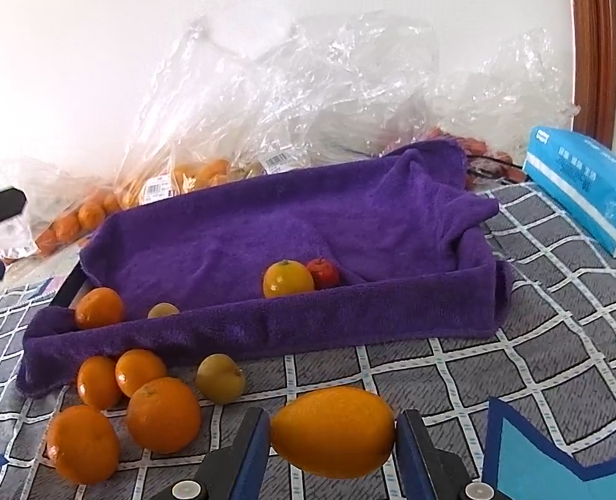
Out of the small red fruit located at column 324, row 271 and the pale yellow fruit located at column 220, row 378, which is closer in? pale yellow fruit
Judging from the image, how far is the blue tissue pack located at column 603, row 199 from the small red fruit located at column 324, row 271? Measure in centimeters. 23
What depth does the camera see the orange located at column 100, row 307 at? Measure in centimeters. 25
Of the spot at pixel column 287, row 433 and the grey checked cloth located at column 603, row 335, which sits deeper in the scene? grey checked cloth located at column 603, row 335
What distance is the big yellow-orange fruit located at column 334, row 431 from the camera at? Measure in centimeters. 10
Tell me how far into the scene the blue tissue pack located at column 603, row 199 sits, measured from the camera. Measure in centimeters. 24
